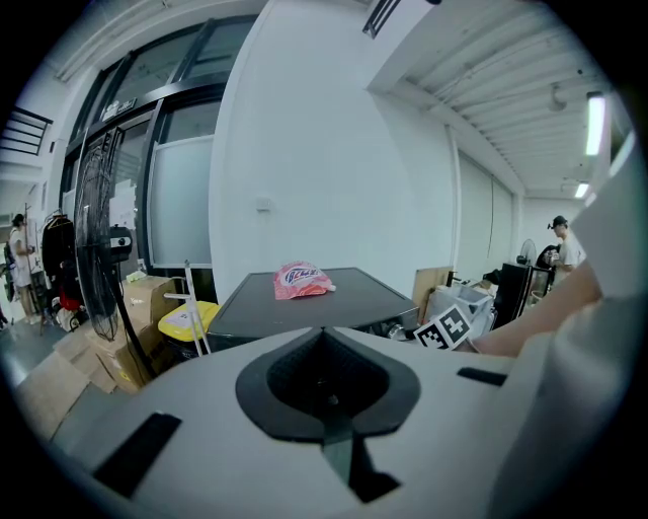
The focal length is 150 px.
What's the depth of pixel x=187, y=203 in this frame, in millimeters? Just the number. 1072
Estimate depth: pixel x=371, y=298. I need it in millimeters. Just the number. 475
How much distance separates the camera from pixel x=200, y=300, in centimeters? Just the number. 118.9
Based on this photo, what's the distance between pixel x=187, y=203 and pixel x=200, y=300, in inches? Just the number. 35.8
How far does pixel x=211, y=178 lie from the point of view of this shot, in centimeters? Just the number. 82.0
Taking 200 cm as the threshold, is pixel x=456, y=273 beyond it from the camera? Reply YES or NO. NO
